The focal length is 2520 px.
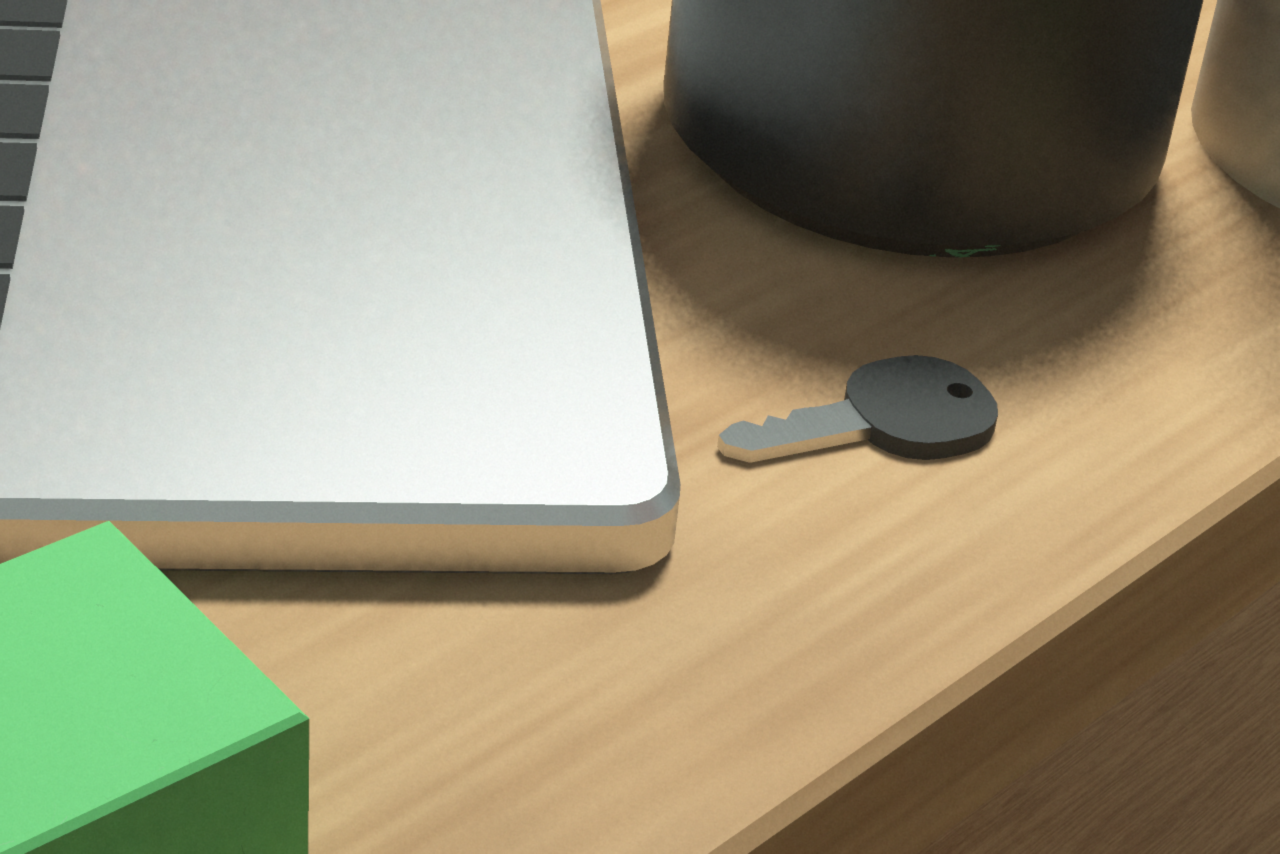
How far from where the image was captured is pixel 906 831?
339 millimetres

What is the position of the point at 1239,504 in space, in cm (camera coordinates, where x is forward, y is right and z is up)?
(37.2, 8.9, -1.1)

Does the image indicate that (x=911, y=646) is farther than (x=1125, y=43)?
No

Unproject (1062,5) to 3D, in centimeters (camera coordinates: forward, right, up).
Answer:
(38.6, 6.5, 6.5)

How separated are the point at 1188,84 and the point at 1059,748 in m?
0.96

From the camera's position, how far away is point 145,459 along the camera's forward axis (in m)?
0.34

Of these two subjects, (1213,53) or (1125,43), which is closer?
(1125,43)

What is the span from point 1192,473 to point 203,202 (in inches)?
6.15

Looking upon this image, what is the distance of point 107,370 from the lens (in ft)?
1.16

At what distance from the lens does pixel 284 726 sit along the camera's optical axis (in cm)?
27.6

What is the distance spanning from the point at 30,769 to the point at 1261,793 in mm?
1198

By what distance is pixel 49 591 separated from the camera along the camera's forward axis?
0.29m

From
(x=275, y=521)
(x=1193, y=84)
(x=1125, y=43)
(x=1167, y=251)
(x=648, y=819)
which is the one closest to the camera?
(x=648, y=819)

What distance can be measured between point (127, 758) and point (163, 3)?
20.6 cm

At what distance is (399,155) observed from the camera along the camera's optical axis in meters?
0.41

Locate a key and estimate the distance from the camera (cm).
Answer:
(882,415), 37.4 cm

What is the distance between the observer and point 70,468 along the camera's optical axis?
0.33 m

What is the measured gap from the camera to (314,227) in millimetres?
387
